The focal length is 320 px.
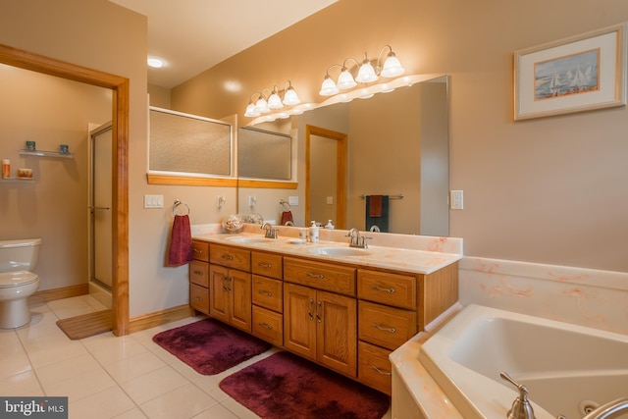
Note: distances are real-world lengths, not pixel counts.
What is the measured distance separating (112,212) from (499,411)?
279cm

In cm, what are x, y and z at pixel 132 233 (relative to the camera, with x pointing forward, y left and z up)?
(260, 147, -19)

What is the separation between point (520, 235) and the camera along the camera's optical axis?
5.51ft

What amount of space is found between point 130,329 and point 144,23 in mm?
2517

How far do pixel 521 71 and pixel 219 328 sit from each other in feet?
9.02

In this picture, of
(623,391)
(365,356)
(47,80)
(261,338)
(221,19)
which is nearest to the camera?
(623,391)

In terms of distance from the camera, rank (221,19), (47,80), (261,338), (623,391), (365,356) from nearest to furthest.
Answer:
(623,391), (365,356), (261,338), (221,19), (47,80)

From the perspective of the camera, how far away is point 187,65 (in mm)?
3564

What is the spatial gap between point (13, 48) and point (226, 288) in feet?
7.02

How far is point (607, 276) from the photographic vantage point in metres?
1.45

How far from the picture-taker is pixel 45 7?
218cm

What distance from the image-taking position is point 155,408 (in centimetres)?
165

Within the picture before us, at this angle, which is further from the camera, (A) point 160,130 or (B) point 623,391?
(A) point 160,130

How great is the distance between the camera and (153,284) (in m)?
2.74

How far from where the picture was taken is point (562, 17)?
5.06ft

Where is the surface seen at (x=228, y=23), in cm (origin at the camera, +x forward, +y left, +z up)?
(276, 74, 161)

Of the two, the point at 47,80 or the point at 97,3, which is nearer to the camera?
the point at 97,3

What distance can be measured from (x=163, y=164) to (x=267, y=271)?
1446mm

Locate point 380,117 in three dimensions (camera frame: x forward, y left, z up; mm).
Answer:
(2227, -462, 644)

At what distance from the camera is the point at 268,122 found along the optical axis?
10.1ft

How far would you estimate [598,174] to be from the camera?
1471mm

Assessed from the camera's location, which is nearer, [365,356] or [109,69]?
[365,356]

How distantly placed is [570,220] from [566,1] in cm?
105
